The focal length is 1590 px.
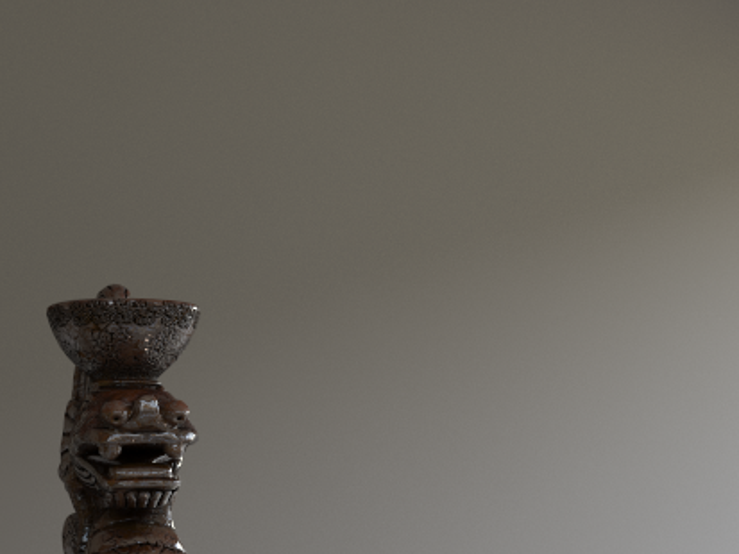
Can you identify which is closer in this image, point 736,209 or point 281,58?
point 281,58

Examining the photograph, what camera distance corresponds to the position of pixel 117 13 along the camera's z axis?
453 centimetres

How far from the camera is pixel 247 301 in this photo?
14.8ft

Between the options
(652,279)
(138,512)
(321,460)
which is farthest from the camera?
(652,279)

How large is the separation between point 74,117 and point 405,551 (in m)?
1.51

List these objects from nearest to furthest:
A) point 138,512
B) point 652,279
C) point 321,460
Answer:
point 138,512
point 321,460
point 652,279

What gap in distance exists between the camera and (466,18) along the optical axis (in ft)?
15.9

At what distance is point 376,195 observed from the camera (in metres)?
4.68

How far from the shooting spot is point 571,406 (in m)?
4.77

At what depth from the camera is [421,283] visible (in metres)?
4.69

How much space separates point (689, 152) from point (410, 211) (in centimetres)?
98

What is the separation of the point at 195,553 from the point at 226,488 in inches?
7.6

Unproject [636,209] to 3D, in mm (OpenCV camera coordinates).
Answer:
(834, -211, 4942)

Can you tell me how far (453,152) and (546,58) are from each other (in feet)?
1.47

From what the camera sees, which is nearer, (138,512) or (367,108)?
(138,512)

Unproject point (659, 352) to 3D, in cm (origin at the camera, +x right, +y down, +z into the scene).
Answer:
(90, 24, 489)

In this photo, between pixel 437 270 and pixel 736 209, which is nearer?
pixel 437 270

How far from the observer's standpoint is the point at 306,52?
468cm

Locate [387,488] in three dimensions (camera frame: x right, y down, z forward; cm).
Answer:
(5, 61, 455)

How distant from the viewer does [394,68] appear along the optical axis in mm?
4761

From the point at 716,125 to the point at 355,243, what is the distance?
1.30m

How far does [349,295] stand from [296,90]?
24.0 inches

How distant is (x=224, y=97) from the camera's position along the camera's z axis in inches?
180
